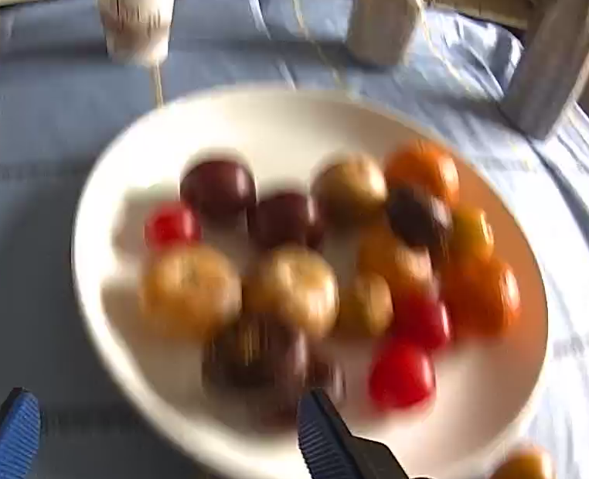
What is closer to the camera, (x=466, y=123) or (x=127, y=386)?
(x=127, y=386)

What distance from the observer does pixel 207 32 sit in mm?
422

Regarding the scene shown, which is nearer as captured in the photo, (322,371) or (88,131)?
(322,371)

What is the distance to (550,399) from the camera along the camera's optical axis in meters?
0.245

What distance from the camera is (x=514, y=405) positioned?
200 mm

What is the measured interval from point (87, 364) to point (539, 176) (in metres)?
0.391

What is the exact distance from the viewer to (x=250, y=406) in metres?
0.176

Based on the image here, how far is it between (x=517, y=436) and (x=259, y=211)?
0.184 m

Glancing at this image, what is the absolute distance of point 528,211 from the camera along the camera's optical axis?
35.0cm

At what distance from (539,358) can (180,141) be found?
0.232 metres

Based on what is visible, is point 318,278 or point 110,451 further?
point 318,278

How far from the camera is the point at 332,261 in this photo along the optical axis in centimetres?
25.8

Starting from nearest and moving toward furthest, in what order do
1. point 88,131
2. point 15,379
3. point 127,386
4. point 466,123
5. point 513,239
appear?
1. point 127,386
2. point 15,379
3. point 513,239
4. point 88,131
5. point 466,123

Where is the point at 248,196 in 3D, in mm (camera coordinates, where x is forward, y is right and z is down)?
(240, -23, -21)

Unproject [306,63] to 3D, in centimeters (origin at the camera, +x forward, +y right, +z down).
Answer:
(41.6, 1.7, -15.9)

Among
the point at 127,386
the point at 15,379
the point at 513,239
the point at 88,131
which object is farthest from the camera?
the point at 88,131

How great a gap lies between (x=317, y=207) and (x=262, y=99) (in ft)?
0.347

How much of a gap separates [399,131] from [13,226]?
9.96 inches

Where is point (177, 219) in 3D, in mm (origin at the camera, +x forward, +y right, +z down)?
(223, -56, -10)

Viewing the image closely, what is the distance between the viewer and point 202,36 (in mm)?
416

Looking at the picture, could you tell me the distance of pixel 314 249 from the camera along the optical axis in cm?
23.6

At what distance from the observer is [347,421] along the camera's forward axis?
20.0cm

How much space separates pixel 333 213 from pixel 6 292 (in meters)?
0.177
